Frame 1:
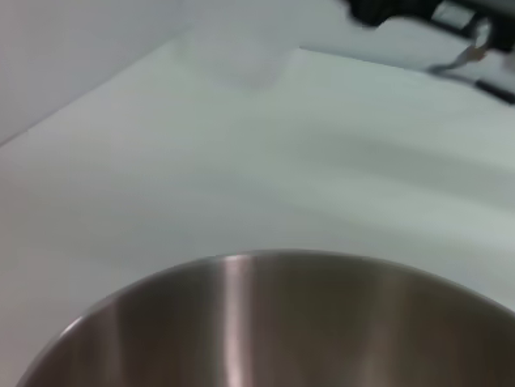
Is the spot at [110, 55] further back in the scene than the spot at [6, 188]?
yep
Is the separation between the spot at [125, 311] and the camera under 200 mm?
nope
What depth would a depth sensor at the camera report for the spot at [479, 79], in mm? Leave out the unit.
780
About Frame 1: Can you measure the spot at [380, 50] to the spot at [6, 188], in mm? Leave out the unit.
429
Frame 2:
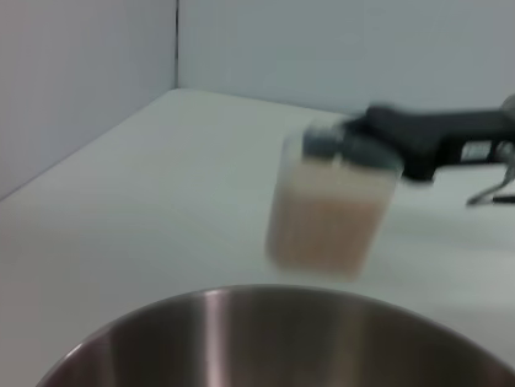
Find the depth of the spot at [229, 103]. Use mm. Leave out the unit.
869
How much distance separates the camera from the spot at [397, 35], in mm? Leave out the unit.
809
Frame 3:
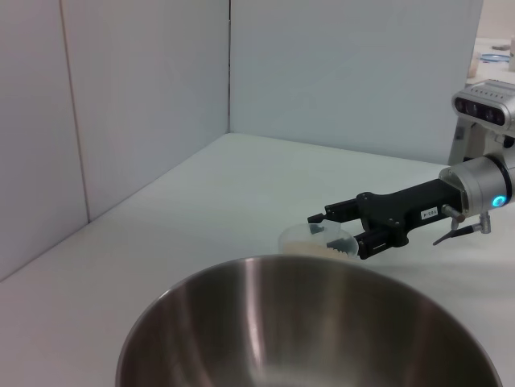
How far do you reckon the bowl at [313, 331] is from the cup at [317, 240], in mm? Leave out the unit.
102
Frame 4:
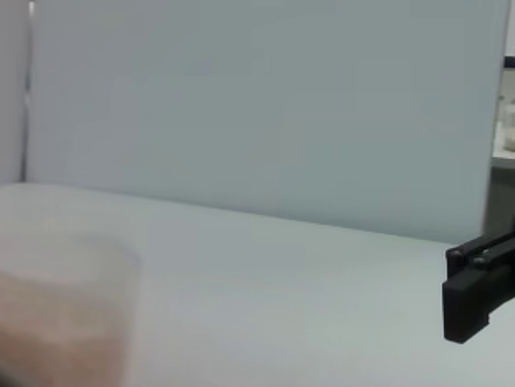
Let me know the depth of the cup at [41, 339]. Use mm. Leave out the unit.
316
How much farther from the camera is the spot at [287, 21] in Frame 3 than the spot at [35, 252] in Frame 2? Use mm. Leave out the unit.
254
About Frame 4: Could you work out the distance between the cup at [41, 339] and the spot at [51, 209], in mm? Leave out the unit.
478
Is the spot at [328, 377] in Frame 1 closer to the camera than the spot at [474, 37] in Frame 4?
yep
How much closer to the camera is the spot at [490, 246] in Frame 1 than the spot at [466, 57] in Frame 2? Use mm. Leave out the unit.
257
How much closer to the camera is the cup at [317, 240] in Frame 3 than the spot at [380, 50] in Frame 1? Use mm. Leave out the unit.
363
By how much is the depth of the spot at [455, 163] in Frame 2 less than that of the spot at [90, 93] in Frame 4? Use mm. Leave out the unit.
370
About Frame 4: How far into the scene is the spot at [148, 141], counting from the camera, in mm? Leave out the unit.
837
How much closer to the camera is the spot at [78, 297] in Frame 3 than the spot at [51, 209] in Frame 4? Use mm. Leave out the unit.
306
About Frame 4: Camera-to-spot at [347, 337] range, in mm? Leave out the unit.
532
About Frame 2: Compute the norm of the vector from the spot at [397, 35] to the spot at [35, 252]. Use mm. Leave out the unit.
456
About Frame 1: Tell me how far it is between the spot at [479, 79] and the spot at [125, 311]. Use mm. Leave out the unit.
553
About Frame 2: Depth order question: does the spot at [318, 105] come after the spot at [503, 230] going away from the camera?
yep
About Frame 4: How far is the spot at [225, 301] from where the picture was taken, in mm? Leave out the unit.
580
